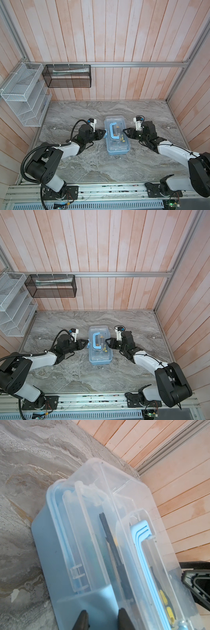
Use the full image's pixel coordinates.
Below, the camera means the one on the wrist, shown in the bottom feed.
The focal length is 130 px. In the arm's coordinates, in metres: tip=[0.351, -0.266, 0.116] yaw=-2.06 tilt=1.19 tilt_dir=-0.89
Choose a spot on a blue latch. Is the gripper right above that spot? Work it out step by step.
Blue latch: at (97, 603)
Where the gripper would land: (101, 618)
Error right in the image ~ -0.005 m
Error up in the image ~ 0.009 m
Image right, in the arm's axes = (cos(yaw), sin(yaw)) = (cos(-2.06), sin(-2.06)) = (-0.470, -0.883)
Image up, in the arm's axes = (-sin(yaw), cos(yaw)) = (0.883, -0.470)
Move = error right * image right + error up * image up = -0.005 * (-0.470, -0.883) + 0.009 * (0.883, -0.470) = (0.010, 0.000) m
New position = tip + move = (0.351, -0.266) + (0.010, 0.000) = (0.361, -0.266) m
Length of the move = sqrt(0.010**2 + 0.000**2) = 0.010 m
Lined up (within 0.02 m)? 0.010 < 0.02, so yes
